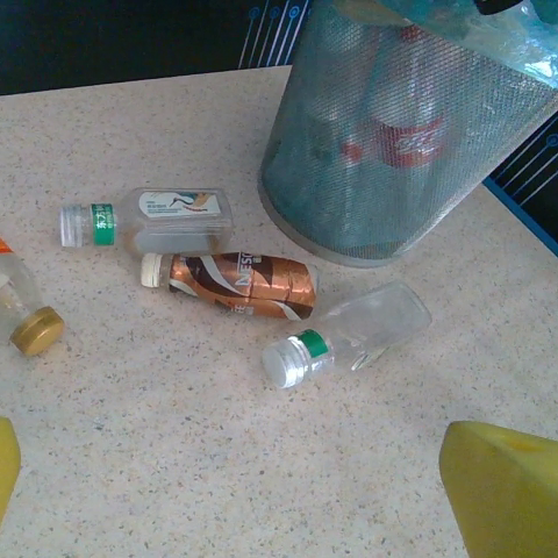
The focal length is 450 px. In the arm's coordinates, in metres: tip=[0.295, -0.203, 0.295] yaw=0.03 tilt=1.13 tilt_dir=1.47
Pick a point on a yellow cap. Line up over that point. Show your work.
Yellow cap: pixel (41, 328)
Where the gripper would land: below the image
Offset right in the image ≈ -0.087 m
Offset up in the image ≈ 0.150 m
Image right, in the arm's axes = (cos(yaw), sin(yaw)) = (cos(0.03), sin(0.03)) = (1.000, 0.030)
Image up, in the arm's axes = (-sin(yaw), cos(yaw)) = (-0.030, 1.000)
Move = offset right × image right + offset up × image up = -0.087 × (1.000, 0.030) + 0.150 × (-0.030, 1.000) = (-0.091, 0.147) m
Target = tip + move = (0.295, -0.203) + (-0.091, 0.147) = (0.204, -0.056) m
Length of the move = √((-0.091)² + 0.147²) = 0.173 m
Lined up already (within 0.02 m)? 0.173 ≥ 0.02, so no
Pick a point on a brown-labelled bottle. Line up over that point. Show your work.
Brown-labelled bottle: pixel (256, 285)
Where the gripper would land: below the image
Offset right in the image ≈ 0.085 m
Offset up in the image ≈ 0.211 m
Image right, in the arm's axes = (cos(yaw), sin(yaw)) = (cos(0.03), sin(0.03)) = (1.000, 0.030)
Image up, in the arm's axes = (-sin(yaw), cos(yaw)) = (-0.030, 1.000)
Move = offset right × image right + offset up × image up = 0.085 × (1.000, 0.030) + 0.211 × (-0.030, 1.000) = (0.079, 0.214) m
Target = tip + move = (0.295, -0.203) + (0.079, 0.214) = (0.374, 0.011) m
Length of the move = √(0.079² + 0.214²) = 0.228 m
Lined up already (within 0.02 m)? 0.228 ≥ 0.02, so no
